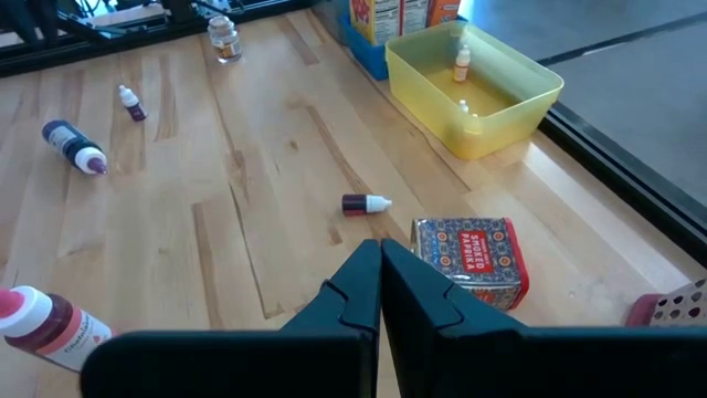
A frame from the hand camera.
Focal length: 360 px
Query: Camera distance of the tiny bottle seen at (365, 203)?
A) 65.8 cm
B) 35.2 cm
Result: B
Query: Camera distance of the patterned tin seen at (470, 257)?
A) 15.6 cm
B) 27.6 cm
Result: B
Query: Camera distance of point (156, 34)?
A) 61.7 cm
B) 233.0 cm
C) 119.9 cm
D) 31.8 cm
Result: A
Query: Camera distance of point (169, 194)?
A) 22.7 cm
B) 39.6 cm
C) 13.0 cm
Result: B
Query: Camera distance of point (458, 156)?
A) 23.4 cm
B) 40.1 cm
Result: B
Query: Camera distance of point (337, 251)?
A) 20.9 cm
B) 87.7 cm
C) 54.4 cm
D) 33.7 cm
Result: D
